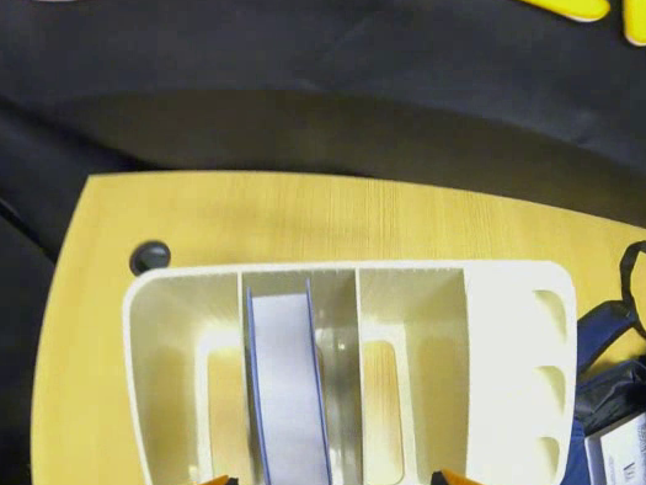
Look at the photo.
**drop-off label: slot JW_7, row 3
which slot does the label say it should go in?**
it should go in slot JW_7.

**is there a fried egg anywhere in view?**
no, there's no fried egg in view.

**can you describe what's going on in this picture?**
a cream plastic organizer with several compartments sits on a light wooden table, and one slot holds something white with blue edges. there's dark material around the table and a dark blue item with a white box-like thing on the right. bits of yellow objects show at the top right corner.

**The point at (506, 364) and the point at (617, 472): how much farther off is the second one?**
37 mm

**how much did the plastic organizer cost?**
i can't tell its price from the photo.

